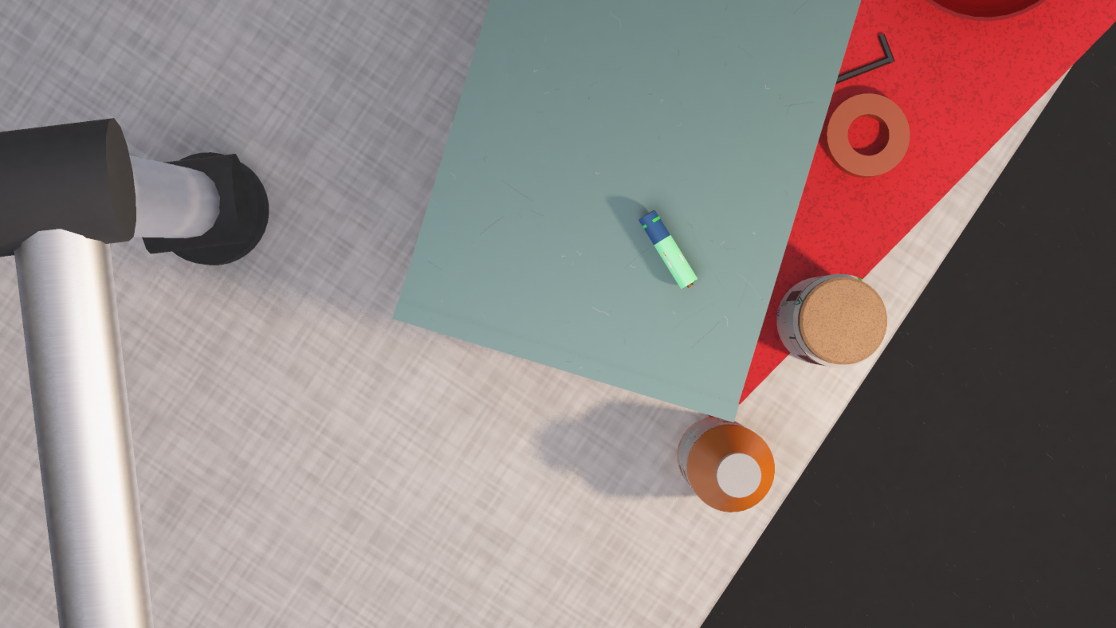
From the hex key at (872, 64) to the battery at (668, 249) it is 2 feet.
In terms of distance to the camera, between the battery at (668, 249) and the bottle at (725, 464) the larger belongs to the bottle.
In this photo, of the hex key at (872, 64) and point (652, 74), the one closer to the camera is point (652, 74).
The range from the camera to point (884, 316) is 5 feet.
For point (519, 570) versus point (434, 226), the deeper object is point (519, 570).
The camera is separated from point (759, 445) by 5 feet.
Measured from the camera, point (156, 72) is 5 feet away.
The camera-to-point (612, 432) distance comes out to 5 feet.
